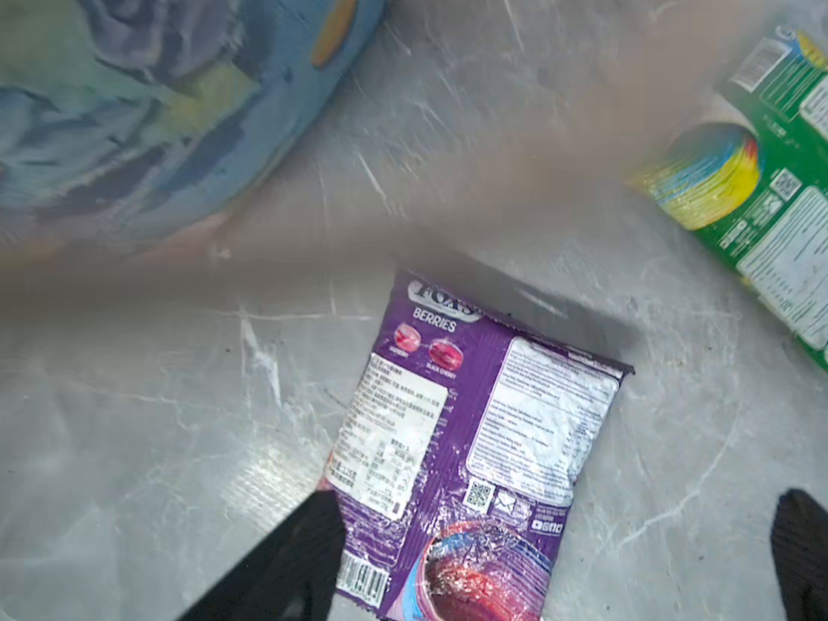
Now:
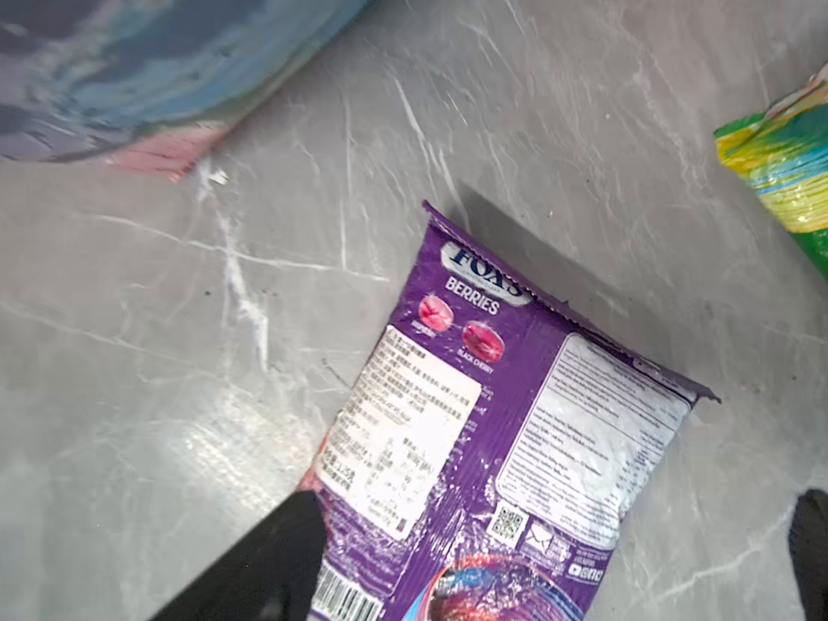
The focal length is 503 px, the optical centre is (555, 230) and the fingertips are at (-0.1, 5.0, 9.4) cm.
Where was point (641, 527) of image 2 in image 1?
[597, 489]
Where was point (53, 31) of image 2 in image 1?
[120, 194]
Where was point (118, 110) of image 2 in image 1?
[153, 225]
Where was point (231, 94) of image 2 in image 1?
[229, 194]
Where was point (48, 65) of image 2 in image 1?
[114, 212]
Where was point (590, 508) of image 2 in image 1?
[543, 473]
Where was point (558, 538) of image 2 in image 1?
[520, 501]
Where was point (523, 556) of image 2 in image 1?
[494, 519]
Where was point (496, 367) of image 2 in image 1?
[458, 373]
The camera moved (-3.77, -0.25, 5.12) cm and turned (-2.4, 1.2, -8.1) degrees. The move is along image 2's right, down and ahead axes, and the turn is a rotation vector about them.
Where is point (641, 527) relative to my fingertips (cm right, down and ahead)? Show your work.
Match in image 1: (597, 489)
Lens distortion: small
Corrected for the turn = (597, 489) rotated by (2.4, -1.2, 8.1) degrees = (551, 465)
Shift in x = 551 − 641 = -90 px
Pixels from centre = 551 − 555 = -4 px
Depth = (focal length × move right − pixels from centre × move ahead) ÷ shift = (503 × (-3.77) − (-4) × 5.12) ÷ (-90) = (-1896.31 − (-20.48)) ÷ (-90) = -1875.83 ÷ (-90) = 20.8 cm
Right of the camera ≈ 3.6 cm
Down from the camera ≈ 11.5 cm
Offset = (right, down, depth) − fingertips = (3.6, 11.5, 20.8) − (-0.1, 5.0, 9.4) = (3.7, 6.5, 11.4) cm
Between the fingers? no
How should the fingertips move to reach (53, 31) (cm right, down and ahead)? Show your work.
Match in image 1: (120, 194)
Lens distortion: small, but non-square pixels can throw off triangulation
Depth by eye ≈ 10.3 cm
Right of the camera ≈ -10.3 cm
Down from the camera ≈ -3.8 cm
Offset = (right, down, depth) − fingertips = (-10.3, -3.8, 10.3) − (-0.1, 5.0, 9.4) = (-10.2, -8.8, 0.9) cm
Between the fingers? no
